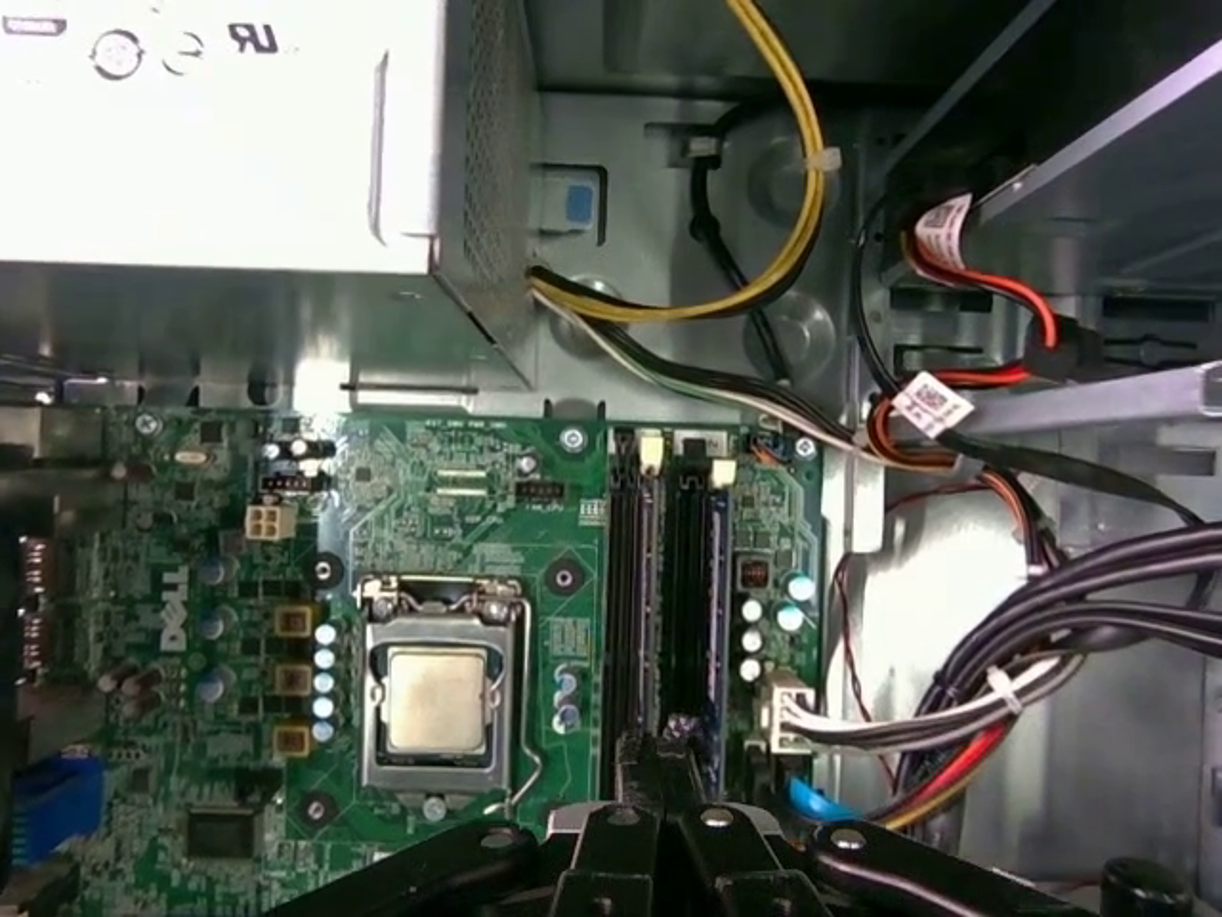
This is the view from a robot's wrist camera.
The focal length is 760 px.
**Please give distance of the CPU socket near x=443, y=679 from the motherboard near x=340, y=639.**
3.5 cm

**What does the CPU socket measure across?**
4.7 cm

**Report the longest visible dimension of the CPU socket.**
6.6 cm

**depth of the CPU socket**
23.1 cm

